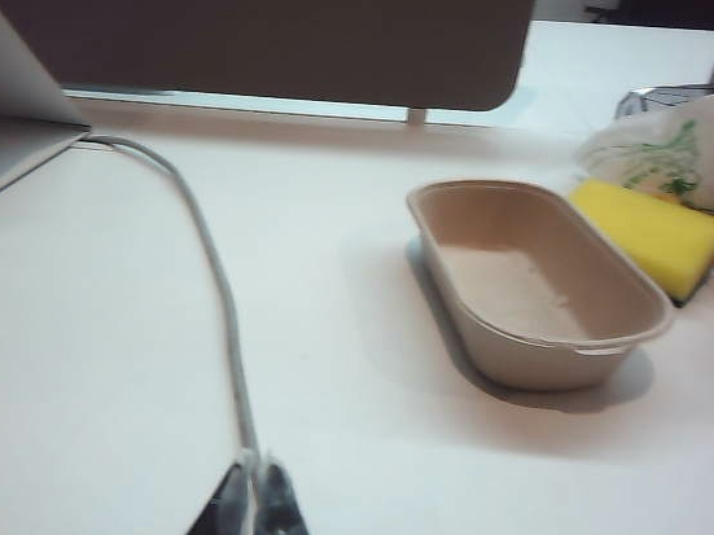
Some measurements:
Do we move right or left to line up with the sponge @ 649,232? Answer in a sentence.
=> The sponge @ 649,232 is positioned to the gripper's right.
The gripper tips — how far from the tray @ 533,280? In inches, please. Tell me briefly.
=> Straight-line range from the fingertips to the tray @ 533,280: 13.8in.
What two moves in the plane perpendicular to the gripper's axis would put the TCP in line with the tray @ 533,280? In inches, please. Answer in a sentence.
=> Aligning the claw with the tray @ 533,280 in the gripper frame takes 6.7in to the right and 4.3in down.
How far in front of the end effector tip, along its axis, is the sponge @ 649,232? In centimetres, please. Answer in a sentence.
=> Looking down the gripper's axis, the fingertips are behind the sponge @ 649,232 by 30.9cm.
